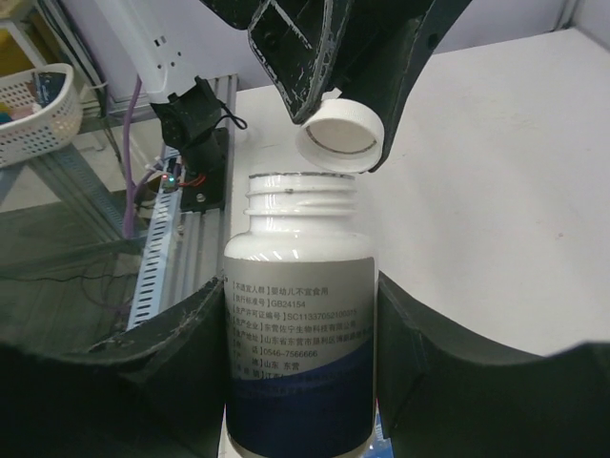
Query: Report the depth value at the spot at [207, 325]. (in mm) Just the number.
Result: 99
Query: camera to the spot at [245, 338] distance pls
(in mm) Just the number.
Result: 104
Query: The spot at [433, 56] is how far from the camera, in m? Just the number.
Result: 0.758
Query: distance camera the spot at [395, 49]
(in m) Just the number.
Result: 0.193
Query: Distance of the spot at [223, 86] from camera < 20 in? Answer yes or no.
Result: no
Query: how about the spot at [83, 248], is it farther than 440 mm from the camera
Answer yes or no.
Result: yes
